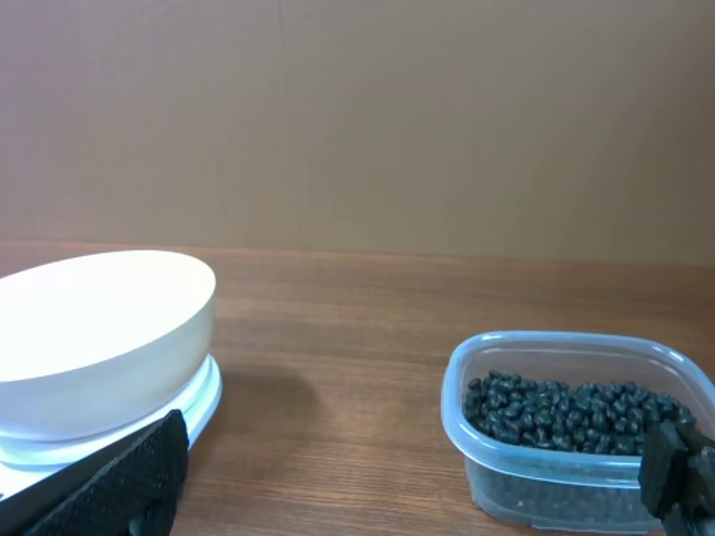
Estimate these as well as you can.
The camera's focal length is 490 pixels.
**If you faced the camera, which of your ears, right or left, would be nearer to the bowl near x=81, y=335?**
right

**If the left half of the photo were blacked out, could you still see the bowl near x=81, y=335?**
no

